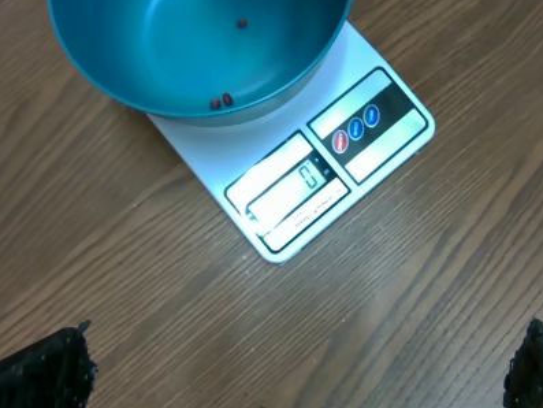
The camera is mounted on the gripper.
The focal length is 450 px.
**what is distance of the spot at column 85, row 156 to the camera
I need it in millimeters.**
336 mm

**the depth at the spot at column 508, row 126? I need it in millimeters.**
310 mm

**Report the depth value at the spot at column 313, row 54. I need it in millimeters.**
277 mm

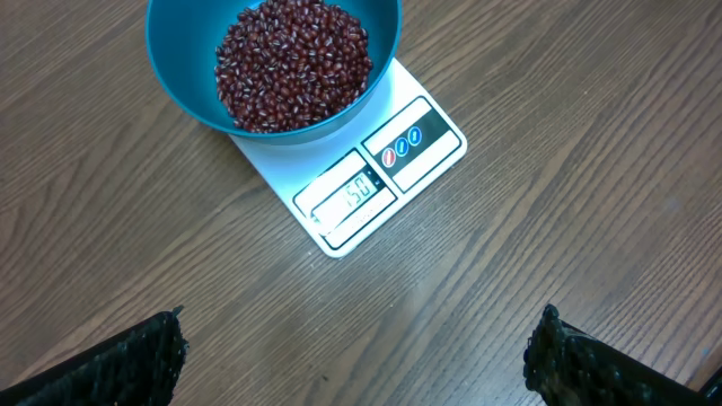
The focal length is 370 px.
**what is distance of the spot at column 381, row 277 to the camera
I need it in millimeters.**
302 mm

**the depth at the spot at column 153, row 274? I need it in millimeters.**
304 mm

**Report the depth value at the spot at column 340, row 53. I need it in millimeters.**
279 mm

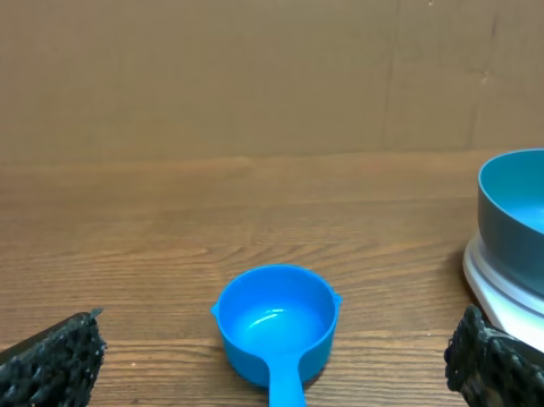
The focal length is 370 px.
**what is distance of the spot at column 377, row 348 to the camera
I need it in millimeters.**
281 mm

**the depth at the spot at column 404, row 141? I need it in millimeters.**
599 mm

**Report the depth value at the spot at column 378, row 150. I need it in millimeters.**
608 mm

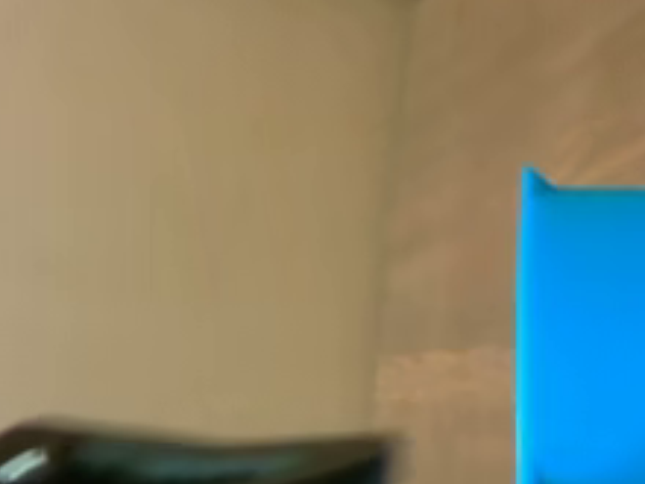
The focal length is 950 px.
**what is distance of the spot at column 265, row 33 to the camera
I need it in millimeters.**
918 mm

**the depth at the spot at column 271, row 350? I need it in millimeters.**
894 mm

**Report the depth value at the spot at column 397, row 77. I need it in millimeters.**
965 mm

